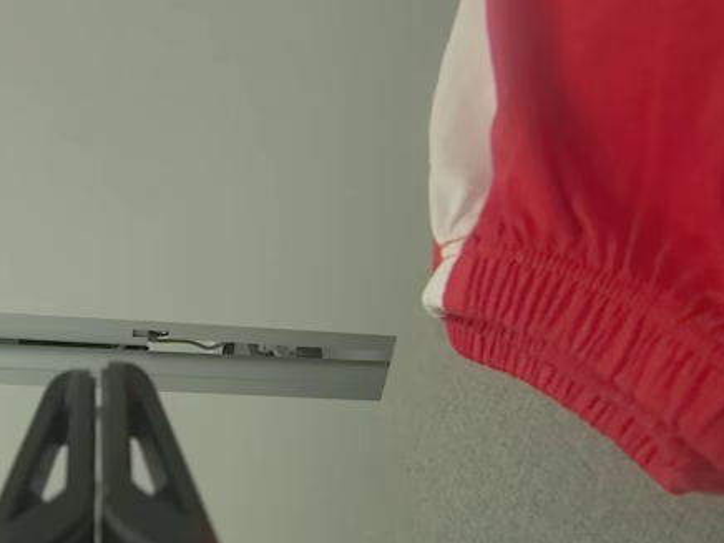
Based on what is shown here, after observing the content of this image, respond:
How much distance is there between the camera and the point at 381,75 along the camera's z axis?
0.724 meters

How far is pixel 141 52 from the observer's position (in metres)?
0.663

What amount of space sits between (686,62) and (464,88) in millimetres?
53

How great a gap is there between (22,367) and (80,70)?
0.960 feet

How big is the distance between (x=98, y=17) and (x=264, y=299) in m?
0.296

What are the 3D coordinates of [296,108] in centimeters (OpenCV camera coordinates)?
(-5.6, -13.7, 71.6)

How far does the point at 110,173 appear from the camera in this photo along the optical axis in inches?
27.40

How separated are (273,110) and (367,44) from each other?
9.0 centimetres

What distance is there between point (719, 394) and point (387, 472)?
0.311 metres

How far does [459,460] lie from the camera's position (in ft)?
1.206

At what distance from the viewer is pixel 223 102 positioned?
69.8cm

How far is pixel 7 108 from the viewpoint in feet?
2.137

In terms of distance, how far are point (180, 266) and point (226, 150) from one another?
0.380 feet

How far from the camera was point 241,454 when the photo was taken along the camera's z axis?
84.0 centimetres

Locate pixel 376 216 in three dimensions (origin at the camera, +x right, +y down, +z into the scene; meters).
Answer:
(0.009, -0.048, 0.775)

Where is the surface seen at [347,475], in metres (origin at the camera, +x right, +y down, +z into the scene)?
(-0.015, 0.209, 0.868)

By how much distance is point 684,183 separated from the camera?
0.606 feet

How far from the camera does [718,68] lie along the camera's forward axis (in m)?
0.183
